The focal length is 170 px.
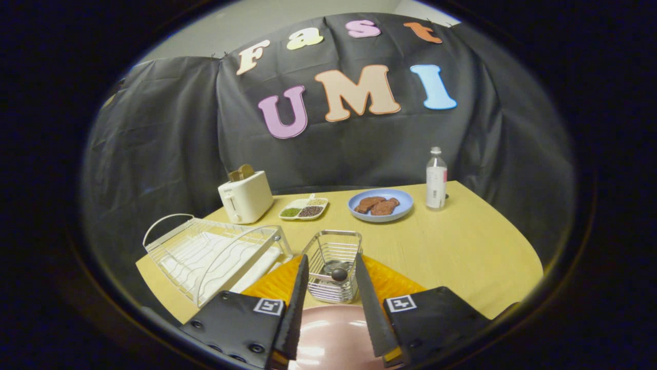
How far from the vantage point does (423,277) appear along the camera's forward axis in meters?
0.230

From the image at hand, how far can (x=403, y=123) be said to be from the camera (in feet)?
2.194

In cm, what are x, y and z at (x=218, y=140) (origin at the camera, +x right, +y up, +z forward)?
(-79.0, 41.5, 93.1)

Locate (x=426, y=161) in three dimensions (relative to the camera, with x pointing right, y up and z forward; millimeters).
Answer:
(451, 163, 693)

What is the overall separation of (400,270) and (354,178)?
0.626 m

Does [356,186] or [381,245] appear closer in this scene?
[381,245]

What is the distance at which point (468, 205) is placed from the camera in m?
0.391

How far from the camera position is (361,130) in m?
0.737

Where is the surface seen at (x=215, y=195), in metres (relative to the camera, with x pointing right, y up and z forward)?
(-0.773, -0.029, 0.937)

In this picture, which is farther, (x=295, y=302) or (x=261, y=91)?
(x=261, y=91)

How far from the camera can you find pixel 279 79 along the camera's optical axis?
0.707 meters

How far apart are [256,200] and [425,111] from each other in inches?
33.56

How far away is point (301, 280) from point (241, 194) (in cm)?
49.5

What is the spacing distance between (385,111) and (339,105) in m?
0.222

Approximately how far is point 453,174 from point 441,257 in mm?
607

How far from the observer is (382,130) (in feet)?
2.334

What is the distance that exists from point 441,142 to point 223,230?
1023 millimetres

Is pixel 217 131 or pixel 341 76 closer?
pixel 341 76

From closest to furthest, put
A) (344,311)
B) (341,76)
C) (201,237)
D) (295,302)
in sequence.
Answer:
(295,302), (344,311), (201,237), (341,76)

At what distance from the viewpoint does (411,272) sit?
249 millimetres

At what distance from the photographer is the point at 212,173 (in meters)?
0.914

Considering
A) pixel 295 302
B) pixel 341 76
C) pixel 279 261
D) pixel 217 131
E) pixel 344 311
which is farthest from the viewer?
pixel 217 131

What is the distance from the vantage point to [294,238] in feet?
1.417
